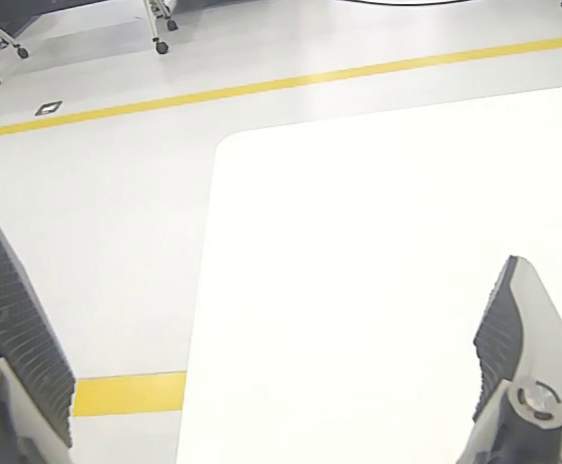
The camera is separated from the surface at x=459, y=200 by 0.4 m.
The distance from the camera to the surface at x=133, y=59 is 2.8 m.
Between the surface at x=139, y=44 and the surface at x=456, y=72, the one lying at greater depth is the surface at x=139, y=44.
The surface at x=139, y=44 lies at a distance from the surface at x=427, y=5 of about 1.7 m.
The surface at x=276, y=294 sits 0.4 m from the camera.
From where the picture was taken, the surface at x=427, y=5 is about 2.6 m away.
The distance from the surface at x=456, y=72 to the surface at x=459, y=200 is 1.9 m.
Taking depth into account, the surface at x=133, y=59 and the surface at x=276, y=294 are 2.8 m apart.
